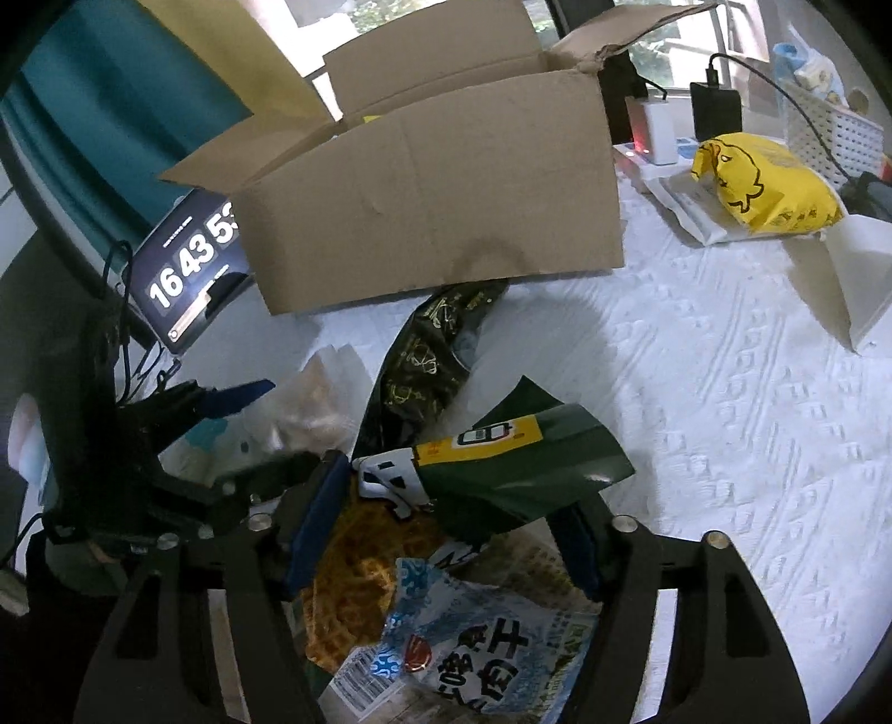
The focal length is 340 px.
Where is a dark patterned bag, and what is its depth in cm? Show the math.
Position in the image: (429, 362)
Opposite edges: (388, 351), (463, 384)
Apparent size = √((463 − 388)² + (384 − 351)²) = 82 px
Actual size ≈ 4.4 cm
Distance = focal length × actual size / apparent size = 340 × 4.4 / 82 = 18.2 cm
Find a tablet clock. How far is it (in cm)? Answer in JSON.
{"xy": [189, 267], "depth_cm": 36.8}
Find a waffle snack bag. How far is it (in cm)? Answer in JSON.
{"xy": [350, 567], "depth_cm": 10.0}
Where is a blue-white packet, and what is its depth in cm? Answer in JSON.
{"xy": [474, 640], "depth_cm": 7.5}
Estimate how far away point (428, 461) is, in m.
0.096
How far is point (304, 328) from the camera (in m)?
0.286
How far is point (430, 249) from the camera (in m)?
0.190
